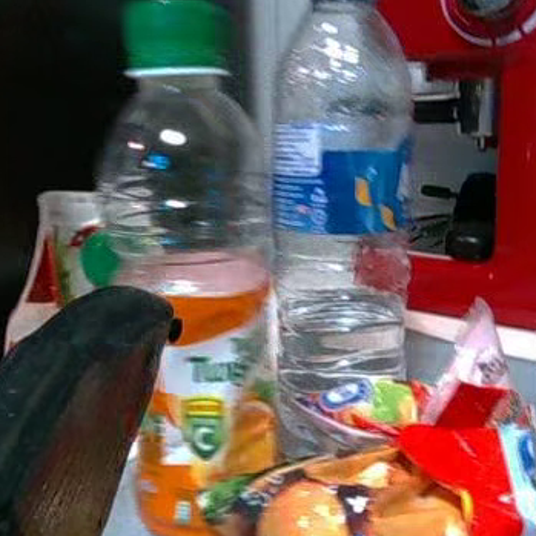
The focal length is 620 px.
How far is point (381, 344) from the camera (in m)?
0.261
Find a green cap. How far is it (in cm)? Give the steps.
Location: (168, 33)
Edge pixels: (123, 35), (228, 35)
Span in pixels = 228 - 123 = 105 px
Actual span ≈ 3.4 cm
Distance from the camera = focal length · actual span / span in pixels = 620 · 3.4 / 105 = 20.1 cm
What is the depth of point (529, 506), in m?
0.171
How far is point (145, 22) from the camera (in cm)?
19.8
